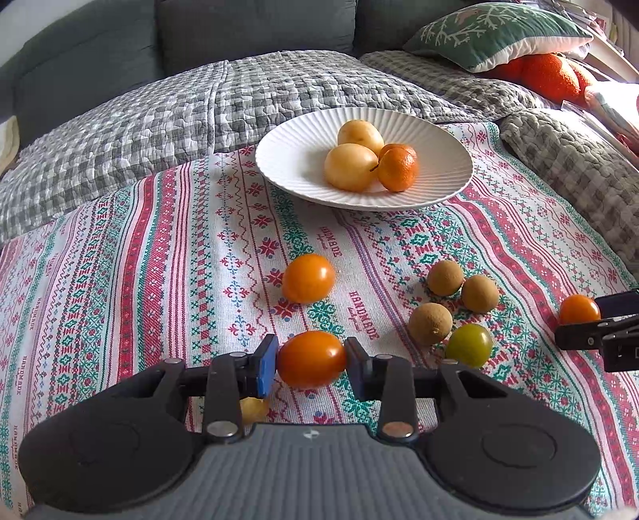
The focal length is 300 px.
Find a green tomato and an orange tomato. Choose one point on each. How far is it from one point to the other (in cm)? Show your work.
Green tomato: at (469, 345), depth: about 14.6 cm
Orange tomato: at (311, 360), depth: about 13.2 cm
Offset across the image: about 8.8 cm
Depth offset = 14.6 - 13.2 = 1.4 cm
Distance = sqrt(offset across the image^2 + depth offset^2) = sqrt(8.8^2 + 1.4^2) = 8.9 cm
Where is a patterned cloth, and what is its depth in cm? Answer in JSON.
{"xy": [174, 264], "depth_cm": 22.3}
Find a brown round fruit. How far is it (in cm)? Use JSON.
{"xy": [444, 280], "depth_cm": 18.6}
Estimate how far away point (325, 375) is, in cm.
13.2
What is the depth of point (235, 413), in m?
0.067
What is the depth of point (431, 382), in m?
0.091
